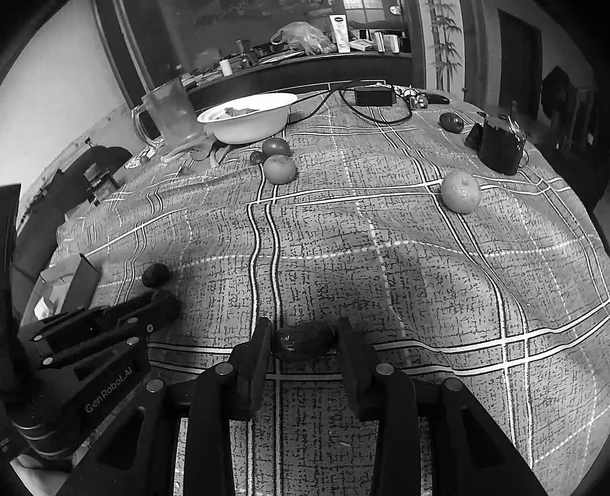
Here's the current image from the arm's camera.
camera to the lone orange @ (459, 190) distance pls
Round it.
approximately 6 inches
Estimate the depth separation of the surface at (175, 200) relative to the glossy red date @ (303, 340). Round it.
approximately 6 inches
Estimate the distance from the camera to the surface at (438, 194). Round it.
approximately 7 inches
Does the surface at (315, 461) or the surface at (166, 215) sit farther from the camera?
the surface at (166, 215)
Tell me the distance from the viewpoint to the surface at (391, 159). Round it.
approximately 8 inches
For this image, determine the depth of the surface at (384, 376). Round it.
approximately 3 inches
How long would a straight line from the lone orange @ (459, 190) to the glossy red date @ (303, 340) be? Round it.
approximately 6 inches
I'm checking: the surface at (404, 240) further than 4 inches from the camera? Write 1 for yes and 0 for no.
1
